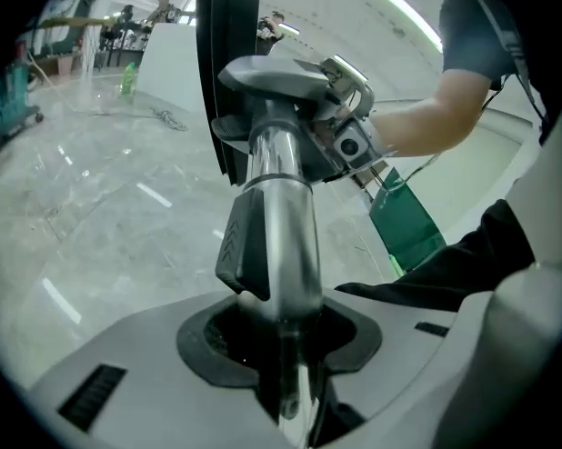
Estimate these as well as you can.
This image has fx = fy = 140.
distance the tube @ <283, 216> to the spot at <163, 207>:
373 mm
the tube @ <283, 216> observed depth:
72 mm
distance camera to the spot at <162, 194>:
300 mm
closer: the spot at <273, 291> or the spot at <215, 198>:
The spot at <273, 291>
